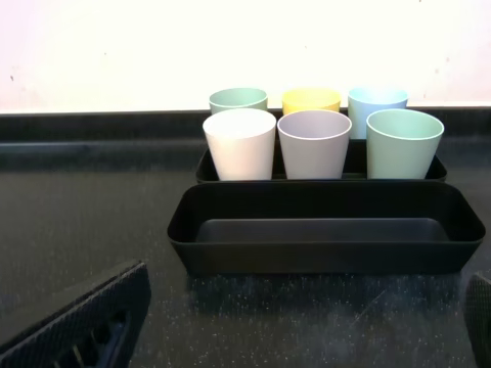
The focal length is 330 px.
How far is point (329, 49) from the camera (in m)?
0.449
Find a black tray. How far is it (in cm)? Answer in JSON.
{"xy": [326, 230], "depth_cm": 33.6}
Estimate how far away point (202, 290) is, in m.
0.278
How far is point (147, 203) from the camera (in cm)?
38.8
